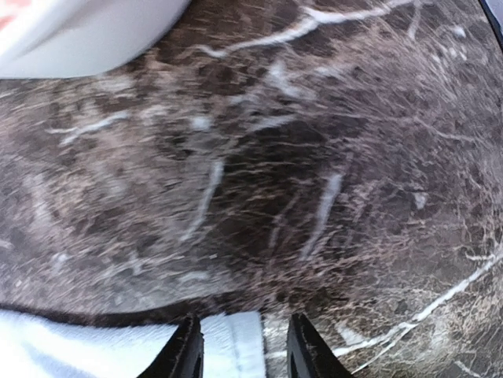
Does the towel at (39, 348) lie left or right of the jaws? Answer: left
Relative to the claw's center line in the wrist camera, how far up or down is the towel at (39, 348)? I need it in millimetres. Roughly is fine. Answer: down: 74
How far must you still advance to be level with the towel at (39, 348)? I need it in millimetres. Roughly is fine. Leave out the unit. Answer: 7
